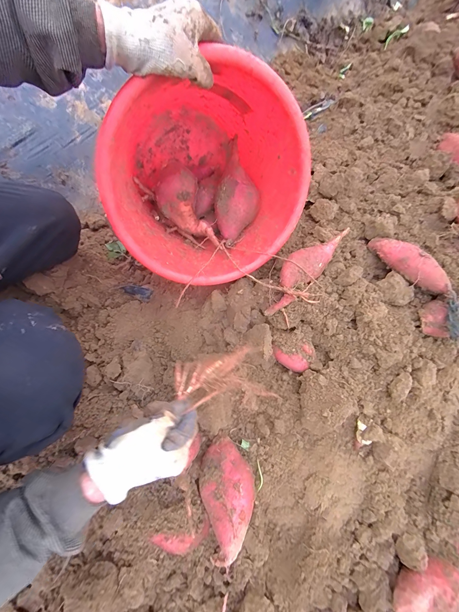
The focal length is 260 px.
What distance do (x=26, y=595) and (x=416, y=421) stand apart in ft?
2.33

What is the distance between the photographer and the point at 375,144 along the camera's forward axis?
69.1 centimetres

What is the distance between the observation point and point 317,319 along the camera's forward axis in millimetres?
486

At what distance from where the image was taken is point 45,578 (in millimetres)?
378

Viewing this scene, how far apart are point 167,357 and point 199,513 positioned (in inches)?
10.48

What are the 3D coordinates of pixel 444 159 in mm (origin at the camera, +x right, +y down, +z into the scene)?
(519, -354, 629)

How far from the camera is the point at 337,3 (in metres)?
1.01

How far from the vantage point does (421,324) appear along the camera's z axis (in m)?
0.49

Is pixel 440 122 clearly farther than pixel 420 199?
Yes

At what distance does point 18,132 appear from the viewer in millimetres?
650

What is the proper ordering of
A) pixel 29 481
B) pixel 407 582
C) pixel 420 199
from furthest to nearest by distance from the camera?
pixel 420 199 > pixel 407 582 > pixel 29 481

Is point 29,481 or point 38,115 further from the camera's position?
point 38,115

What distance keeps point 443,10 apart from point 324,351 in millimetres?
1345

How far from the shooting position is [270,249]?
50.9 centimetres

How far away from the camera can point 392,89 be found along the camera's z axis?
780 mm

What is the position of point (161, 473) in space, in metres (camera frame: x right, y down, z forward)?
(-0.073, 0.180, 0.280)

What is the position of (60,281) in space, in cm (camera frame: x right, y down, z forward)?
(-35.1, -5.1, 54.2)

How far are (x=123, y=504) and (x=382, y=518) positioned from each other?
0.46 m

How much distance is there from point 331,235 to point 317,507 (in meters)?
0.52

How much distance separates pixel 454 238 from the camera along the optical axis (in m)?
0.52

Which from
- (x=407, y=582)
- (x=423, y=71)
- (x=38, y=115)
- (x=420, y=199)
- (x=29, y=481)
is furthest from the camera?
(x=423, y=71)

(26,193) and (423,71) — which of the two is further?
(423,71)

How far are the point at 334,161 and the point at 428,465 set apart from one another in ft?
2.29
